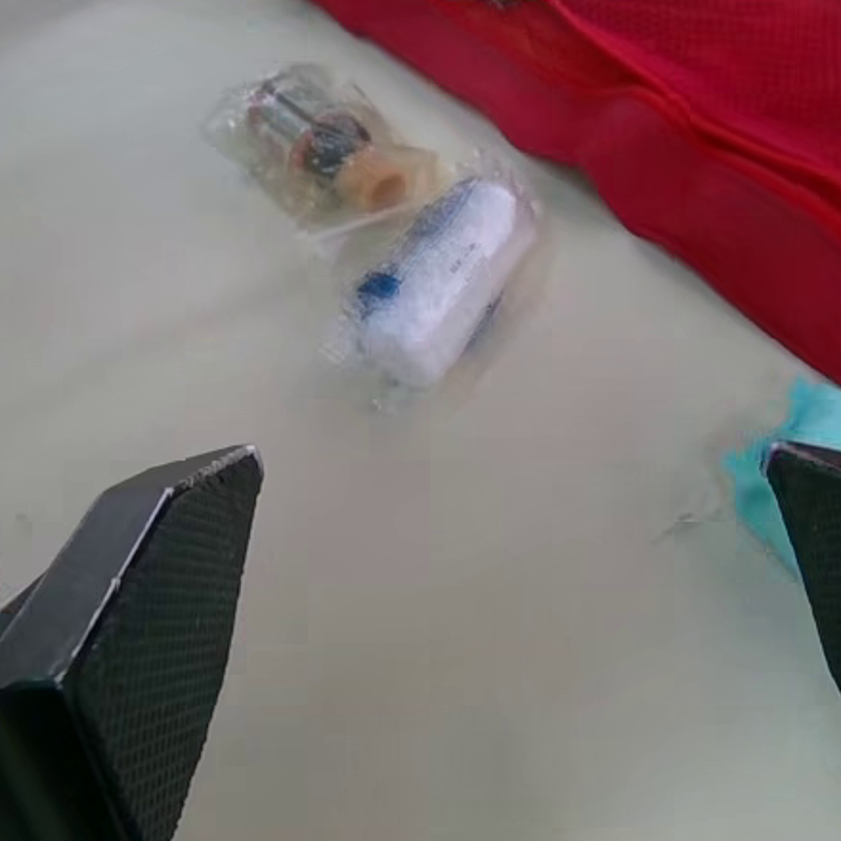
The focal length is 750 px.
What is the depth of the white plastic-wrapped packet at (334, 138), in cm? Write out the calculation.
Actual size ≈ 4.5 cm
Endpoints: (277, 204), (367, 100)
Apparent size = √((367 − 277)² + (204 − 100)²) = 138 px
Depth = focal length × actual size ÷ apparent size = 750 × 4.5 ÷ 138 = 24.5 cm
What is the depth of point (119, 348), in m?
0.228
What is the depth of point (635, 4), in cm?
28.0
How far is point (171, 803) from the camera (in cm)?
6.9
